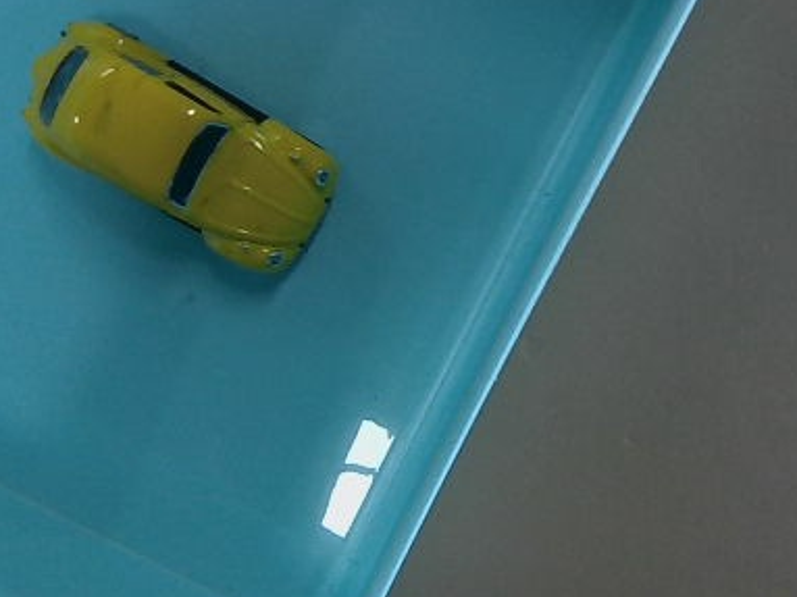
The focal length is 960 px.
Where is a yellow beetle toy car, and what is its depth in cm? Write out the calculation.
Location: (119, 111)
Edges: (36, 60), (315, 227)
Size in pixels = √((315 − 36)² + (227 − 60)²) = 325 px
Actual size ≈ 10.5 cm
Distance from the camera = focal length × actual size / size in pixels = 960 × 10.5 / 325 = 31.0 cm
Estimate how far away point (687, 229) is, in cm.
34.0
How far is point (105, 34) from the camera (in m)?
0.32
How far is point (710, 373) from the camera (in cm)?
34.3
